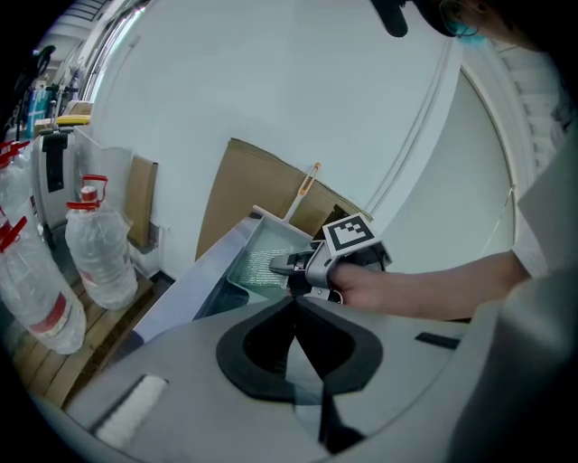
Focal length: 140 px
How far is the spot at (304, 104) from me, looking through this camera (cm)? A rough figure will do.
Approximately 37 centimeters
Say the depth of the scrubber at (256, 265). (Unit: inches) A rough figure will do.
Approximately 11 inches
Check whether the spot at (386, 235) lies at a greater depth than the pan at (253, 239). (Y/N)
Y
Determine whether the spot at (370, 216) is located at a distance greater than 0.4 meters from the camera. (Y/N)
Y
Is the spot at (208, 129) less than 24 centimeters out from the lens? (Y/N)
N
